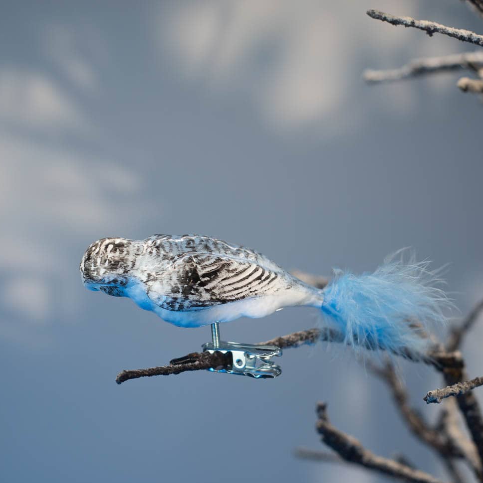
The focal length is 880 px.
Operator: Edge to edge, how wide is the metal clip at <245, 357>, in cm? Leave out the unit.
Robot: 1.3
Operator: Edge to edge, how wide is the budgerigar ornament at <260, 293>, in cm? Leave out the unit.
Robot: 4.8
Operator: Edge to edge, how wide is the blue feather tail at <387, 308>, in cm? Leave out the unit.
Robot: 3.9
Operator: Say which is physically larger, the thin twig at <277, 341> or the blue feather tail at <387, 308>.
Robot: thin twig
